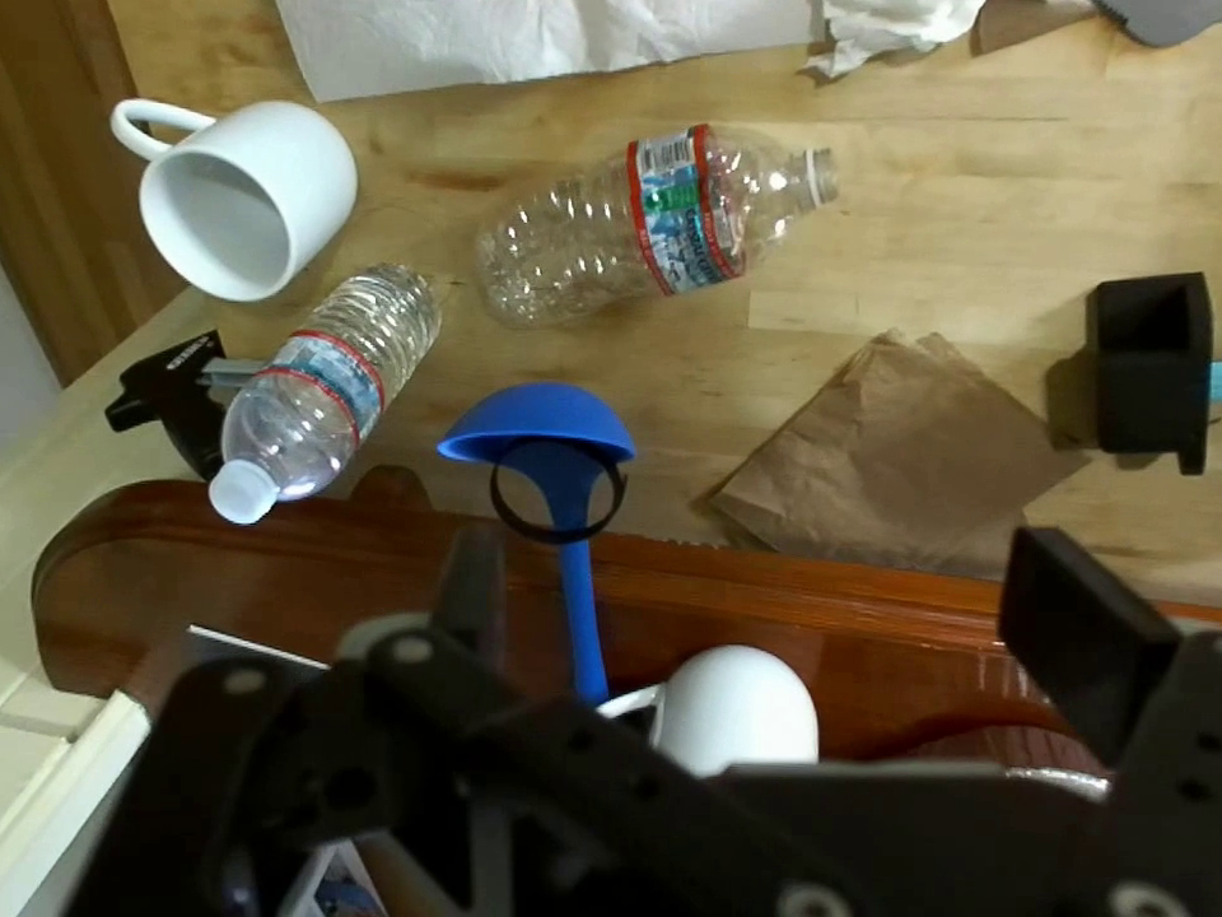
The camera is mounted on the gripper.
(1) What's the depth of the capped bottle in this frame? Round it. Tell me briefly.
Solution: 47 centimeters or so.
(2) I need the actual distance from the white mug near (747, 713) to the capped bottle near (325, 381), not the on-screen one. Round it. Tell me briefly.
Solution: 26 centimeters
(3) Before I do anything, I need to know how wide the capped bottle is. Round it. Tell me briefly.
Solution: Maybe 6 centimeters.
